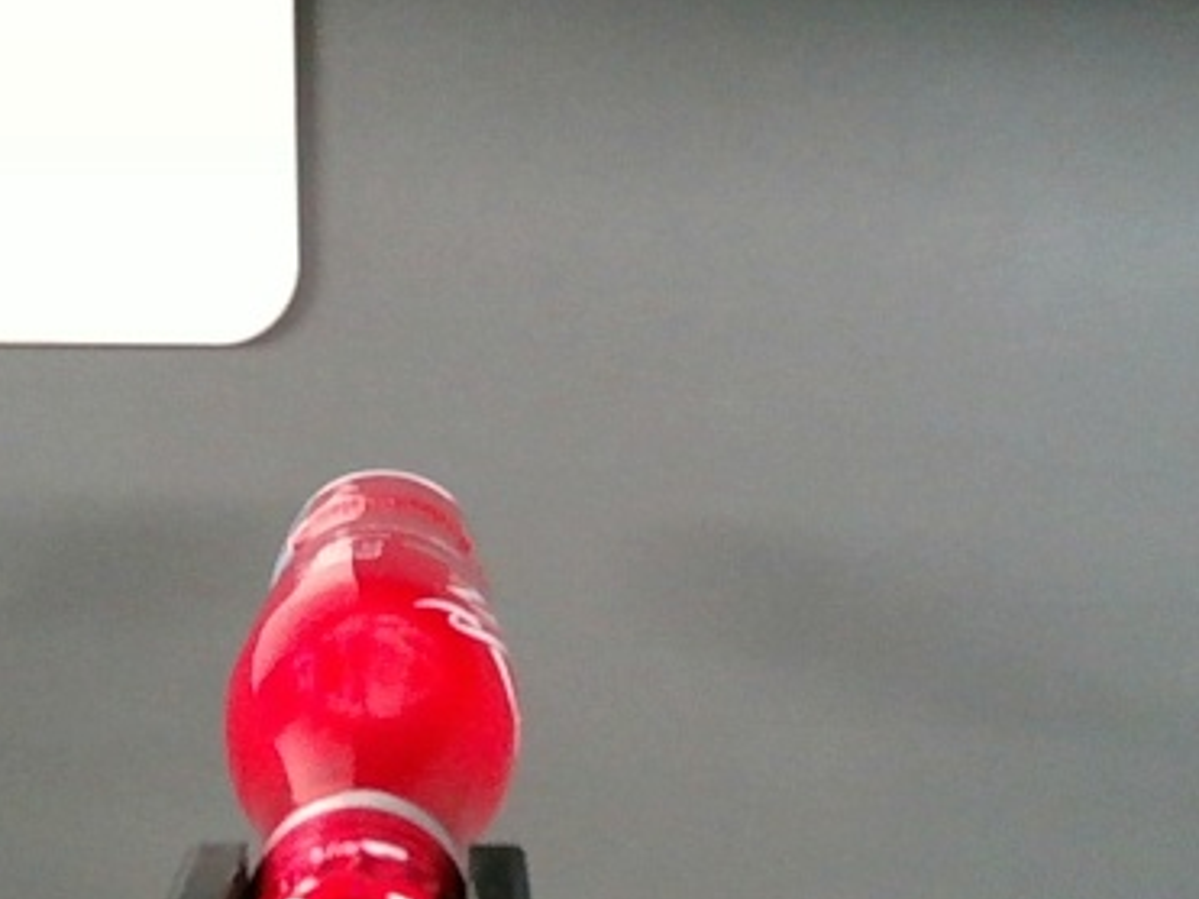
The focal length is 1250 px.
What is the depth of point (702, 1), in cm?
48.1
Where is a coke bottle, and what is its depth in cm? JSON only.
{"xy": [373, 703], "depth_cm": 16.8}
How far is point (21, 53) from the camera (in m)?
0.498
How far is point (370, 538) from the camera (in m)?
0.215
